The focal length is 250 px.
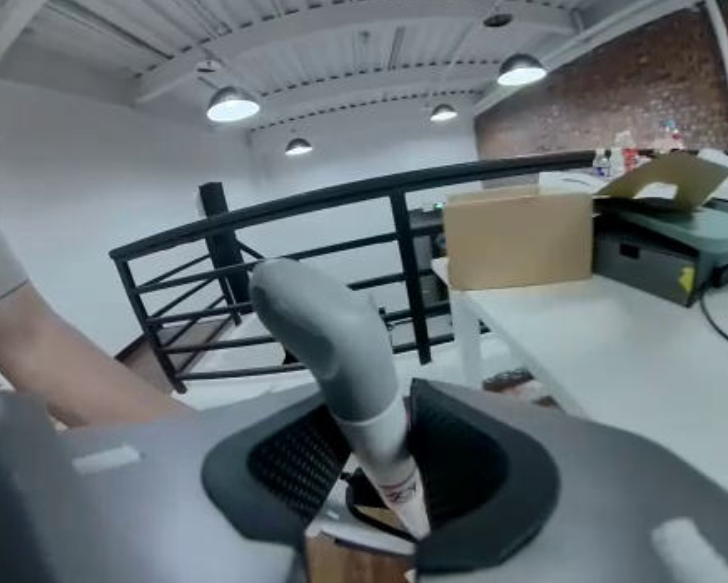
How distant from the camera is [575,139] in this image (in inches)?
95.31

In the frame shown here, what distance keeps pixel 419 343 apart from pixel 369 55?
3988mm

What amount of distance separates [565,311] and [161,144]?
414.6cm

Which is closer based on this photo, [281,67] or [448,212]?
[448,212]

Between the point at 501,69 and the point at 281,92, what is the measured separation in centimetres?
348.4

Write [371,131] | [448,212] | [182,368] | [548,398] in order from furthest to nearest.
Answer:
1. [371,131]
2. [182,368]
3. [548,398]
4. [448,212]

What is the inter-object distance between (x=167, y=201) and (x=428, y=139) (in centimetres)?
530.0

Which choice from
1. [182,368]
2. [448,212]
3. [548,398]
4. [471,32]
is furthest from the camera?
[471,32]

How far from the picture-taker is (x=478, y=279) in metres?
0.35

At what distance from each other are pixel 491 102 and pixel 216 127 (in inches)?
216.05

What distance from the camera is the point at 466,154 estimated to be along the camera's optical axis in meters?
5.21

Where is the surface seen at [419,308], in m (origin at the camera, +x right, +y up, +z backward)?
(0.239, -0.075, -1.066)

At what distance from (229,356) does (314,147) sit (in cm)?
508.4

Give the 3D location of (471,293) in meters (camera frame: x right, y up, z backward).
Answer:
(0.162, -0.005, -0.360)

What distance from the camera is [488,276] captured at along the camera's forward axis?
344 millimetres

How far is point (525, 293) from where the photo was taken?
0.32 m

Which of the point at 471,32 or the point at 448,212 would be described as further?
the point at 471,32

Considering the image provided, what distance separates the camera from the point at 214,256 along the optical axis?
6.170 ft

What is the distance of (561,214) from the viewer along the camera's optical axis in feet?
0.89

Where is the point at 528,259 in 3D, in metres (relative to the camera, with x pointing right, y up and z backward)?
(0.234, 0.040, -0.313)

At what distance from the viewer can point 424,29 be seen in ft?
6.99

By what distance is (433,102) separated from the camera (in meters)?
4.72

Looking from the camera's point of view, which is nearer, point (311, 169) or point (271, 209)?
point (271, 209)
